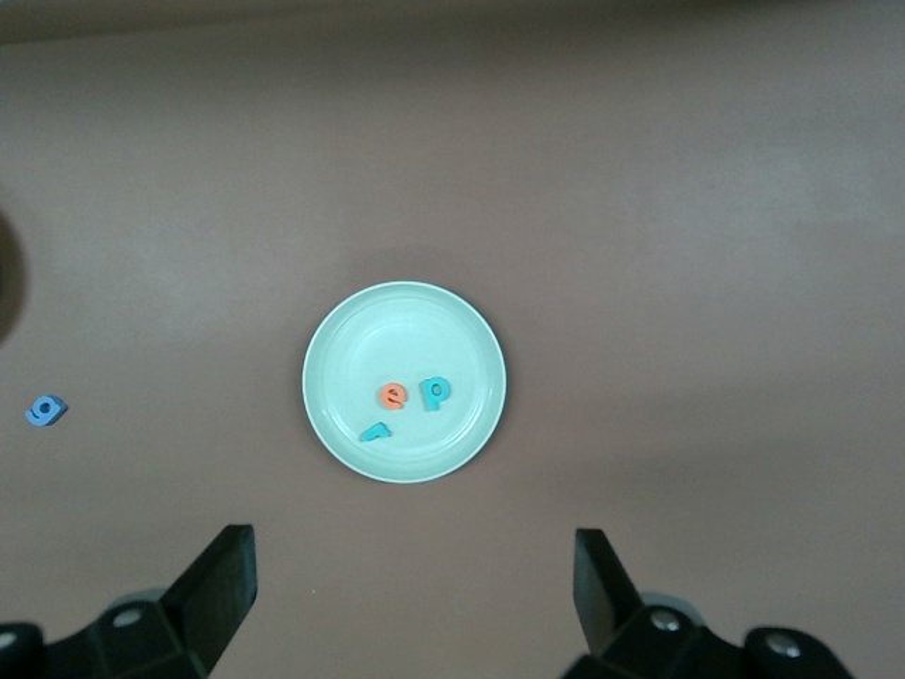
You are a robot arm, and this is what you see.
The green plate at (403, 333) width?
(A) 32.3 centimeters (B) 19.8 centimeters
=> B
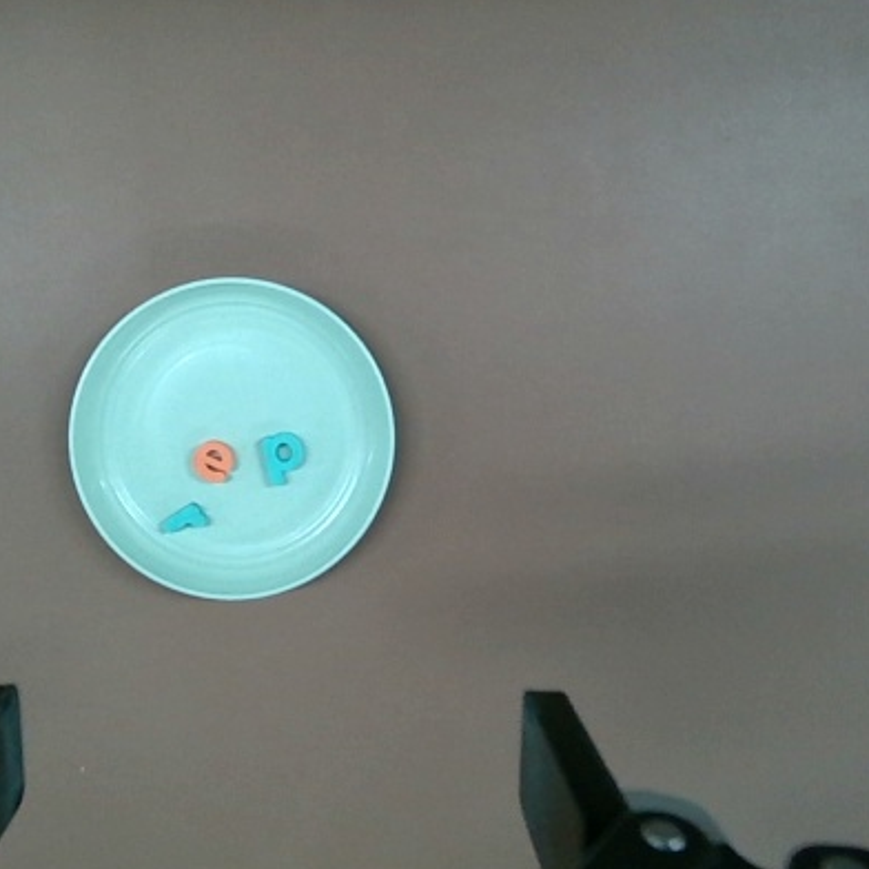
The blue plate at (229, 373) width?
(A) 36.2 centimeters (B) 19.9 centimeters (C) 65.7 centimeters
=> B
